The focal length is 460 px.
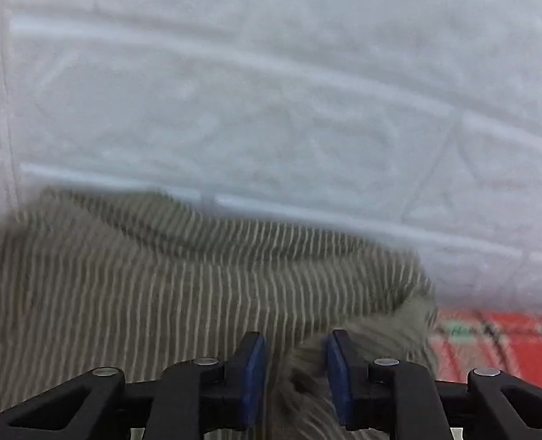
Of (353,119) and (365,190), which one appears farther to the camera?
(365,190)

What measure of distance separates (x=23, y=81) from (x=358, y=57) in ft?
0.45

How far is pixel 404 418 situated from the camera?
0.07 m

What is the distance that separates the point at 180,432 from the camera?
70 millimetres

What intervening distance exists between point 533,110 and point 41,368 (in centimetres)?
22.9

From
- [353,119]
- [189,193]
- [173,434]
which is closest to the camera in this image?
[173,434]

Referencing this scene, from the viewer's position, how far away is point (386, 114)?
18.7 centimetres

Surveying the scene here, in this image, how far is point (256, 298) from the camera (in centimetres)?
18.3

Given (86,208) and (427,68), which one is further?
(86,208)

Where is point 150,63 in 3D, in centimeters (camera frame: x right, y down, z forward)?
(-4.7, -6.0, 16.8)

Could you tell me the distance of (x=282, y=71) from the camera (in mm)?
173

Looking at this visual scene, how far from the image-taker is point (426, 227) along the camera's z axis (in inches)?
9.30

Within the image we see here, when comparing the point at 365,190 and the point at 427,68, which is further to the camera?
the point at 365,190

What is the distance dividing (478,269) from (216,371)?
8.51 inches

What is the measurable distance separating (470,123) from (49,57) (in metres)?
0.18

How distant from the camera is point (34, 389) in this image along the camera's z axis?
5.63 inches

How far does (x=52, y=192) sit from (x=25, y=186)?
25 mm

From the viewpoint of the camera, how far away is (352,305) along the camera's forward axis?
19.1 cm

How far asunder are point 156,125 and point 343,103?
7.8cm

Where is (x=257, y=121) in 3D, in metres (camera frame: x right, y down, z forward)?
(-0.006, -0.041, 0.189)

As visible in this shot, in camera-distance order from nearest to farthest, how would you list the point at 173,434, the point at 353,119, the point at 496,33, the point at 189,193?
the point at 173,434 → the point at 496,33 → the point at 353,119 → the point at 189,193

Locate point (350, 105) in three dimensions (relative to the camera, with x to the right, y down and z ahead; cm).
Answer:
(3.2, -4.7, 18.4)

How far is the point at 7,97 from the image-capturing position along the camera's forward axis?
17.3 centimetres
